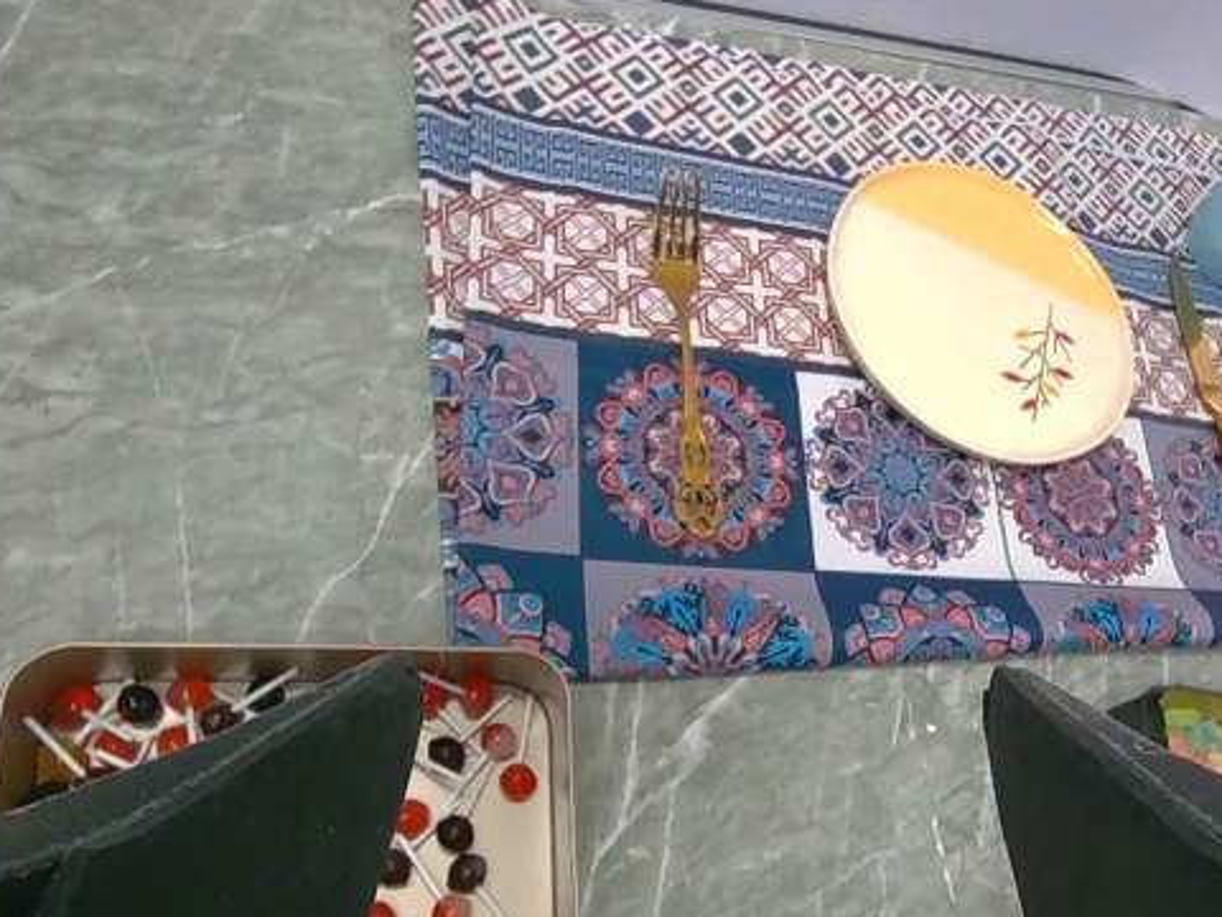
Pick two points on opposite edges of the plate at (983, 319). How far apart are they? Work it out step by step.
Physical size ≈ 20.8 cm
Opposite edges: (854, 191), (1103, 440)
Apparent size = sqrt((1103 - 854)^2 + (440 - 191)^2) = 352 px
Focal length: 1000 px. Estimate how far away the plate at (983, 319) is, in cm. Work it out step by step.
Depth = focal length * physical size / apparent size = 1000 * 20.8 / 352 = 59.1 cm
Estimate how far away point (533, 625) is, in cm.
43.1
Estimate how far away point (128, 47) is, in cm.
46.9
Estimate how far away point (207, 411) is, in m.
0.421
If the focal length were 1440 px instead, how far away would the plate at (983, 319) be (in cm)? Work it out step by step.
Depth = focal length * physical size / apparent size = 1440 * 20.8 / 352 = 85.1 cm
